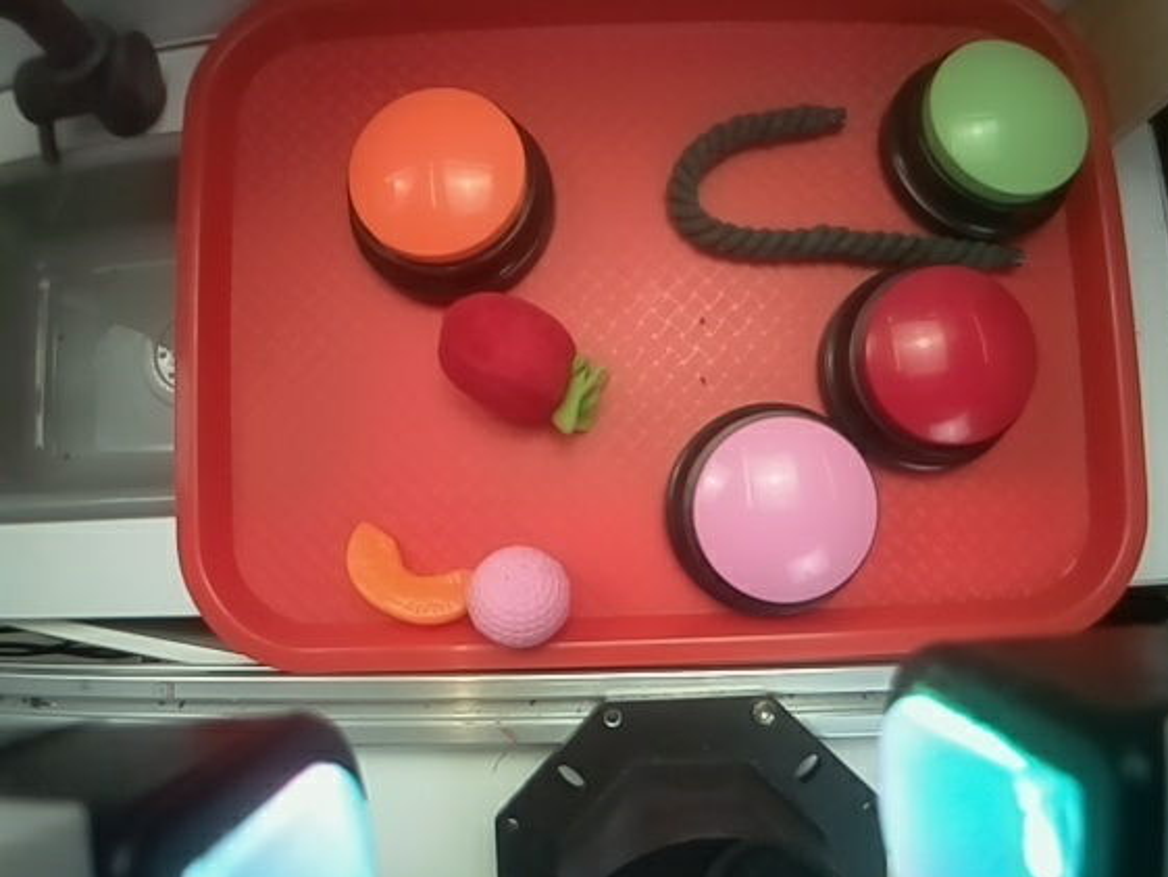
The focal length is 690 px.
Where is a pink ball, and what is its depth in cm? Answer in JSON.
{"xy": [519, 596], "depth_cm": 26.8}
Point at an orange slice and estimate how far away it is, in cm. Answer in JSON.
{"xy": [396, 580], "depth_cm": 28.4}
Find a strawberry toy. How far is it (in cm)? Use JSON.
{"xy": [506, 357], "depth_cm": 25.0}
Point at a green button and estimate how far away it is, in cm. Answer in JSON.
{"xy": [1004, 121], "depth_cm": 26.6}
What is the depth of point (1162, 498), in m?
0.297
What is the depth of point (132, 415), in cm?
29.6
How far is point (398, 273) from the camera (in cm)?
27.8
